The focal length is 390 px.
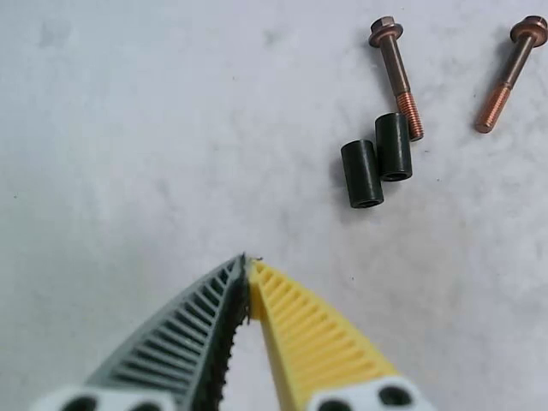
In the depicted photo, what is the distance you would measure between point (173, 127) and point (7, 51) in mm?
126

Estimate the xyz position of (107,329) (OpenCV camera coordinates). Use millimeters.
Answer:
(-88, 65, 203)

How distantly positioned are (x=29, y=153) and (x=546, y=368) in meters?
0.303

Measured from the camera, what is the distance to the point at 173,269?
0.210 meters

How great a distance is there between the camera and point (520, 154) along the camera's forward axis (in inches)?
8.48

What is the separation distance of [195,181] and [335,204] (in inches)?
3.16

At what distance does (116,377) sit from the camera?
0.081 metres

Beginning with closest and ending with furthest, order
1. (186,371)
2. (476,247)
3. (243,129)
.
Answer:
(186,371), (476,247), (243,129)

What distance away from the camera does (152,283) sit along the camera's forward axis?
208 millimetres

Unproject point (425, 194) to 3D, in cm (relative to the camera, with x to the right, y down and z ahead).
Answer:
(8.3, -0.6, 21.3)

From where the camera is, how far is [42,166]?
228mm

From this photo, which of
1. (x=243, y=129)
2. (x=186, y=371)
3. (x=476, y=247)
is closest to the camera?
(x=186, y=371)

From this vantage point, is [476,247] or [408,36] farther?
[408,36]

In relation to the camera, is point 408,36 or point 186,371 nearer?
point 186,371

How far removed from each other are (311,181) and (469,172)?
87mm

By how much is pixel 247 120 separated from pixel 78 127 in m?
0.102

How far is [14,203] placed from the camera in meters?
0.224

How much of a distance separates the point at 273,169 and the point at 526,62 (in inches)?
6.41

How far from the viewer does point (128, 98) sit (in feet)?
0.775

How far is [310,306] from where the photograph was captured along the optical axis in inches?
4.27

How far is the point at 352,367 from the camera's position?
0.281 ft

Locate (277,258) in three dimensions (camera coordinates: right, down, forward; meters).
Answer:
(0.001, 0.028, 0.208)
